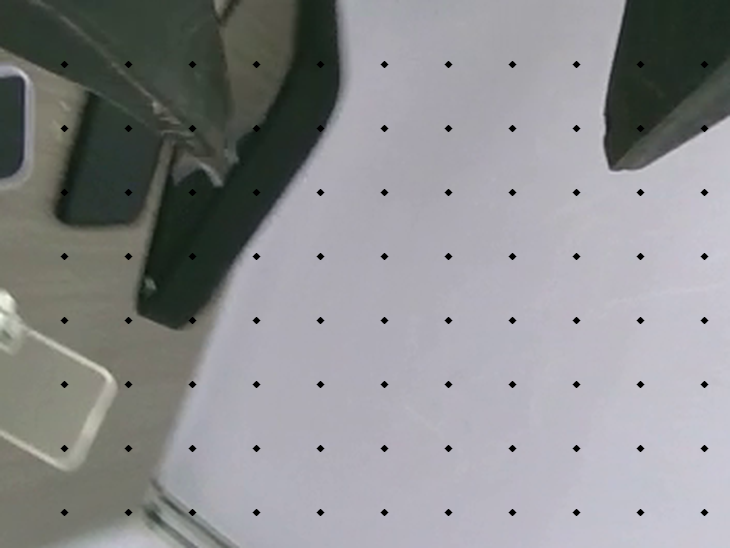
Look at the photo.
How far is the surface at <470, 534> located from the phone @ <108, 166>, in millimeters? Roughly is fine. 441
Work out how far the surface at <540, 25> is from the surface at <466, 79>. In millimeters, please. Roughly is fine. 82
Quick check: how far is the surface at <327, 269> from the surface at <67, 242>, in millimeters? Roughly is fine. 279
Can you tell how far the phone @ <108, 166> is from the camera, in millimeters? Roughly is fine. 569
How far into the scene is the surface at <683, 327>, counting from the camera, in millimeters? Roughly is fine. 643
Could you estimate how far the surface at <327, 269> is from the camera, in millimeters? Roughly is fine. 799
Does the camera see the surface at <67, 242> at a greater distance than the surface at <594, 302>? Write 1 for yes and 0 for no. 0
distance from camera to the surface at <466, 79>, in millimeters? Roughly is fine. 731
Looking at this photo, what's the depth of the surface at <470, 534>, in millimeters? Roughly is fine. 729
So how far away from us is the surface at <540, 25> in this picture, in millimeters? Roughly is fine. 697
